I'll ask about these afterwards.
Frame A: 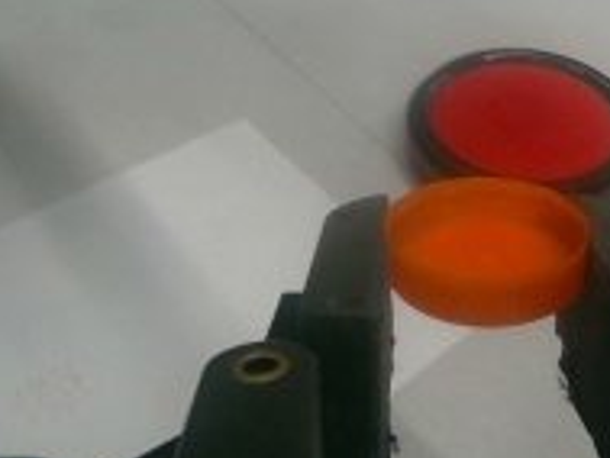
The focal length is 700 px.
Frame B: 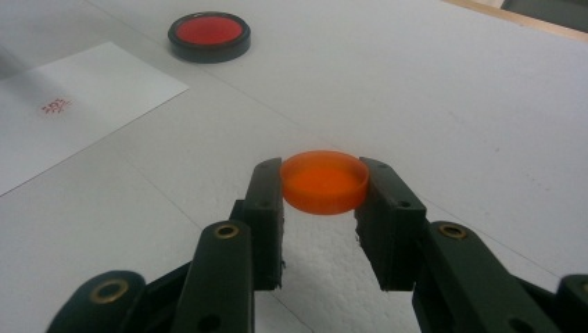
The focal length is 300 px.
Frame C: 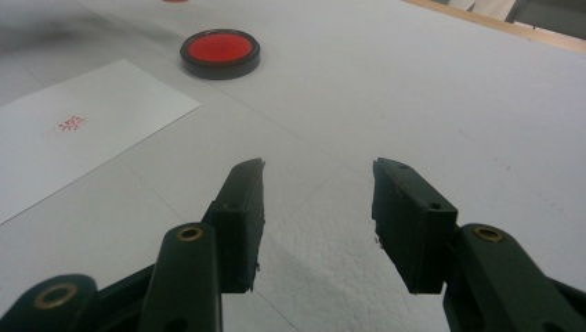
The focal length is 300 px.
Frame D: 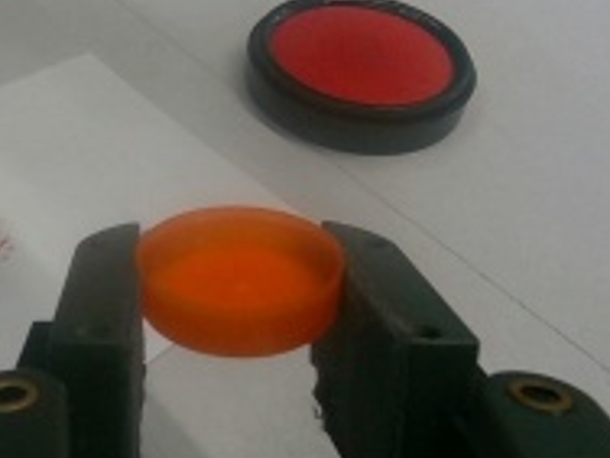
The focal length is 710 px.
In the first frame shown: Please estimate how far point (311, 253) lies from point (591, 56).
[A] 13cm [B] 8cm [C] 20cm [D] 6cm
[A]
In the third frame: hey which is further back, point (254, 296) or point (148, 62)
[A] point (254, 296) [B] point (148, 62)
[B]
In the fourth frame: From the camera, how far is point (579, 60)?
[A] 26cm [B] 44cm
[A]
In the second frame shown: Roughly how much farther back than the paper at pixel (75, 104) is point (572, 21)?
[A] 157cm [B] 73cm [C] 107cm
[C]
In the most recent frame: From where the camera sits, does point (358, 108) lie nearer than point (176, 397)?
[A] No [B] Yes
[A]
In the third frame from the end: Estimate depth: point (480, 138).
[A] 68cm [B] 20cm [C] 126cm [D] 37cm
[B]
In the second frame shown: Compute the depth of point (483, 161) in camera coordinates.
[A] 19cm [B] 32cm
[A]
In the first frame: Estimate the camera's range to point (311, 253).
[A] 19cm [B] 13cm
[A]
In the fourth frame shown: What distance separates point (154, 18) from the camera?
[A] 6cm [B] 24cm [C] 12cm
[B]
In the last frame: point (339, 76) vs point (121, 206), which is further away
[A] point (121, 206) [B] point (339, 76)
[B]
